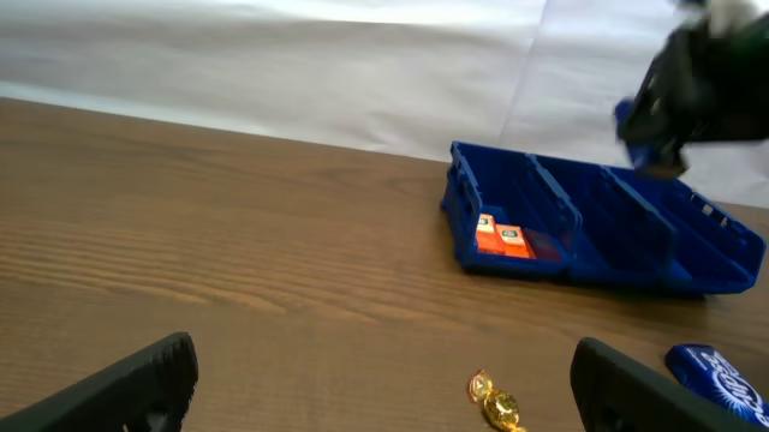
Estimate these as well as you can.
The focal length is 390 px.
The separation between the fingertips and the tray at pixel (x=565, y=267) measures 33.2 centimetres.
The separation between the fingertips and the gold candy measures 20.8 centimetres.
The separation between the fingertips and the orange candies measures 33.0 centimetres.
The separation between the fingertips and the mint pack measures 33.7 centimetres.
